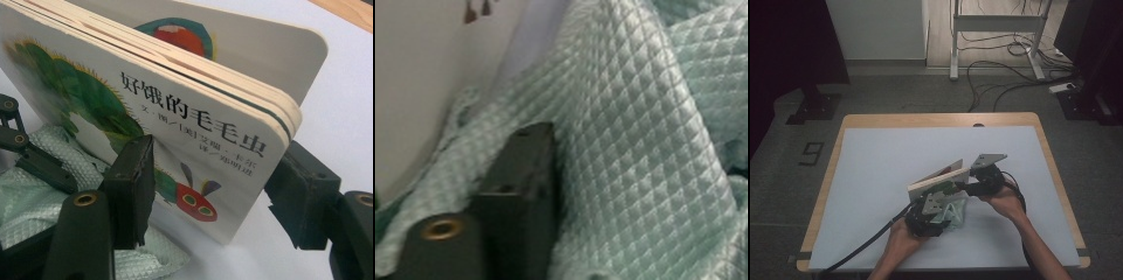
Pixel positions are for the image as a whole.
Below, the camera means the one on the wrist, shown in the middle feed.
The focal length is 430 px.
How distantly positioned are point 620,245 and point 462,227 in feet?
0.11

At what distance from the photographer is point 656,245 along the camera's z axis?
0.278 ft

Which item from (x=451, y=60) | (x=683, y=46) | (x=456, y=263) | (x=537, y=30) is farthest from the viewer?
(x=537, y=30)

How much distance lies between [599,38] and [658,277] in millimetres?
51

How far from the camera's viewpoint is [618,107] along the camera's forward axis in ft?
0.28

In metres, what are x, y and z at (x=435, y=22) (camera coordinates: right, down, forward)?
(-0.031, -0.029, 0.113)

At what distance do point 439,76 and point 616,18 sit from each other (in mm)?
53

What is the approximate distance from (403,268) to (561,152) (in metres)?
0.04

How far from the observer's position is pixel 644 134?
0.08 metres

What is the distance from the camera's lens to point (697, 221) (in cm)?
8.2

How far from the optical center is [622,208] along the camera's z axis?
3.45 inches

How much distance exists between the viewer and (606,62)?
0.09m

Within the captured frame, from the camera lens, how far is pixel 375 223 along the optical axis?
0.09m

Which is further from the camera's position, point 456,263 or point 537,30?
point 537,30

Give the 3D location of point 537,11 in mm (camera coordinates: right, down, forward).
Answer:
(-8, -45, 154)

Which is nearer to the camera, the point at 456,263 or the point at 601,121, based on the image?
the point at 456,263

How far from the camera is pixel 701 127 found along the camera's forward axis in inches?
3.17
